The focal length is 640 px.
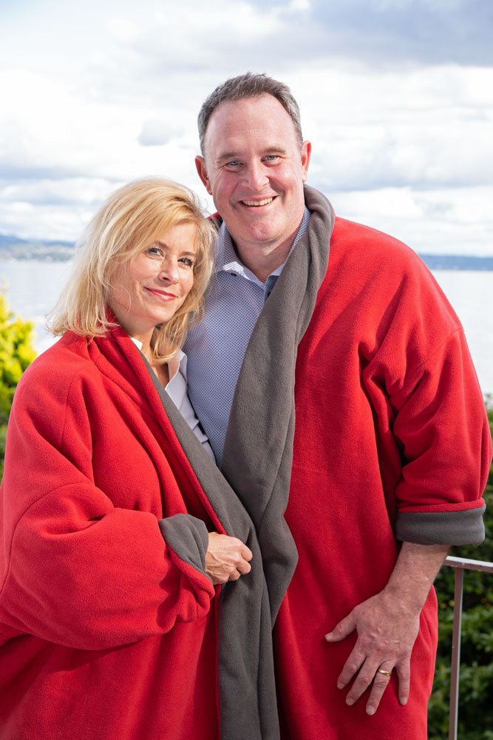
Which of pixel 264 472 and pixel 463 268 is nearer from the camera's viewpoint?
pixel 264 472

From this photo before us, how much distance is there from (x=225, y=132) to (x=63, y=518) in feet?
3.78

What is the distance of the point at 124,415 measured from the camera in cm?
162

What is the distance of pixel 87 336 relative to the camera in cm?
168

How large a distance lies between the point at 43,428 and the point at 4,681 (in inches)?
27.1

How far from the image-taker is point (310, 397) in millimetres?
1736

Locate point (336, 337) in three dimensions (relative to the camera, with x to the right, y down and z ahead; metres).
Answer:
(0.24, -0.09, 1.72)

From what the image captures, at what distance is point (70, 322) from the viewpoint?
1.67 metres

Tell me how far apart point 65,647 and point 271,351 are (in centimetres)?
90

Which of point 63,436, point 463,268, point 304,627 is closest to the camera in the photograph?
point 63,436

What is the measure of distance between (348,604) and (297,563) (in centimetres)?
18

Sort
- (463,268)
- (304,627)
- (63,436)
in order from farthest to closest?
1. (463,268)
2. (304,627)
3. (63,436)

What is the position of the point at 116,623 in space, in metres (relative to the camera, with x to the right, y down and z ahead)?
(-0.30, 0.58, 1.48)

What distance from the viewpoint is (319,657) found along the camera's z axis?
177cm

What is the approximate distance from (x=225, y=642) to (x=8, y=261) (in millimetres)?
8176

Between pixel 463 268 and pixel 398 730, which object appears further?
pixel 463 268

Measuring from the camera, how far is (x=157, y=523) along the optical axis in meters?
1.53

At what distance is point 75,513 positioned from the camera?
56.9 inches

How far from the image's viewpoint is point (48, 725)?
5.10 feet

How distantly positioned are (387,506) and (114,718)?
0.88m

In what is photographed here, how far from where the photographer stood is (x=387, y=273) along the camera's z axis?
1734 mm

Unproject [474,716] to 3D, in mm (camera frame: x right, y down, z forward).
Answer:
(1246, 1890, 3518)
